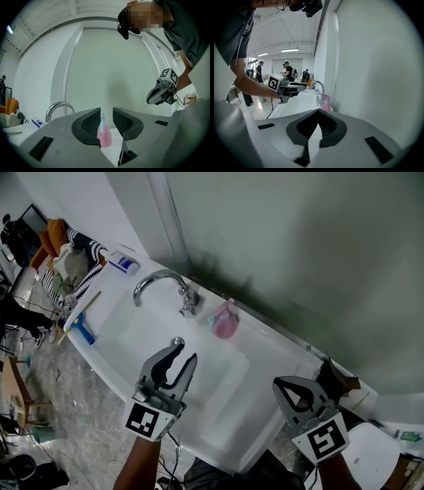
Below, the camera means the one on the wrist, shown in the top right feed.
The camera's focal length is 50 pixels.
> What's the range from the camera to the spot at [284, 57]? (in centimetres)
322.0 cm
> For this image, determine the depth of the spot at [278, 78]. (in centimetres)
17.9 cm
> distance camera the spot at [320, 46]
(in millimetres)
1074 mm
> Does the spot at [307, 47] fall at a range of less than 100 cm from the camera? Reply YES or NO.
NO
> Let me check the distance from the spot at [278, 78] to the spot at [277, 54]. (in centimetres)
499.3 cm
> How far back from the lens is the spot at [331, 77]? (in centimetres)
69.5 cm
